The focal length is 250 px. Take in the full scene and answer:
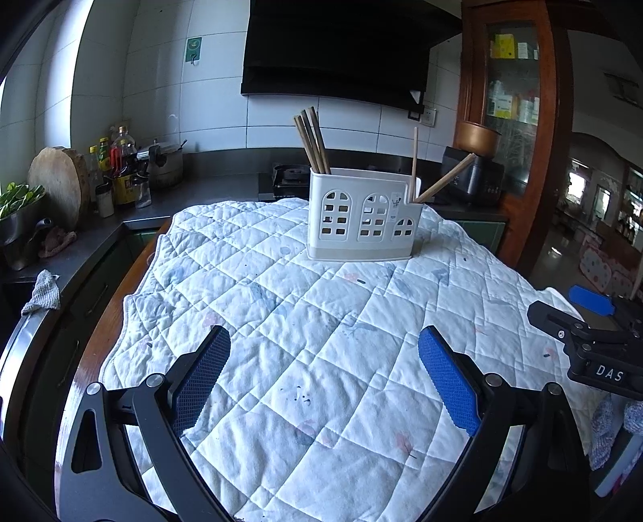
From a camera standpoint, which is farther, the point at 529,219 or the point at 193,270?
the point at 529,219

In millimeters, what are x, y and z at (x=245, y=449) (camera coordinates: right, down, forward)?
(-65, 155, 151)

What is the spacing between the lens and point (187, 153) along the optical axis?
3.120ft

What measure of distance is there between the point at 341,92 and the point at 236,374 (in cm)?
116.2

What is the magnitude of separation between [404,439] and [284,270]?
11.35 inches

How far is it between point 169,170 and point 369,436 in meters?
1.07

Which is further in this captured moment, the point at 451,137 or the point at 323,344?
the point at 451,137

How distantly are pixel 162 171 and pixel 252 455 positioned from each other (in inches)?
39.89

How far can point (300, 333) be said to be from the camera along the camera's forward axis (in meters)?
0.27

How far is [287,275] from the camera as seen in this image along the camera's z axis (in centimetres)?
37.2

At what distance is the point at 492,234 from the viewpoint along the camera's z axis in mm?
973

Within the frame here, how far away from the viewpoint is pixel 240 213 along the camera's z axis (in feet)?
1.88

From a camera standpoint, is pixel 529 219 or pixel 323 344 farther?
pixel 529 219

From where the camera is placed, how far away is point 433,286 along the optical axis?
37.6 cm

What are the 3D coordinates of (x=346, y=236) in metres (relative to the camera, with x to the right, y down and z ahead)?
(0.035, -0.038, 0.401)

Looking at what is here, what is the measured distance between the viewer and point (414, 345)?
0.27 m

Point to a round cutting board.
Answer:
(60, 185)

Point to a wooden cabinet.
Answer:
[519, 121]

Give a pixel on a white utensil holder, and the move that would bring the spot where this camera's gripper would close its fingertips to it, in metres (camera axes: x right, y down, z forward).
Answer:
(364, 215), offset (0.063, -0.105, 0.254)

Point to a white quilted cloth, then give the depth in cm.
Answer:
(306, 341), 26.5 cm

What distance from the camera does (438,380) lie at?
3.33 inches
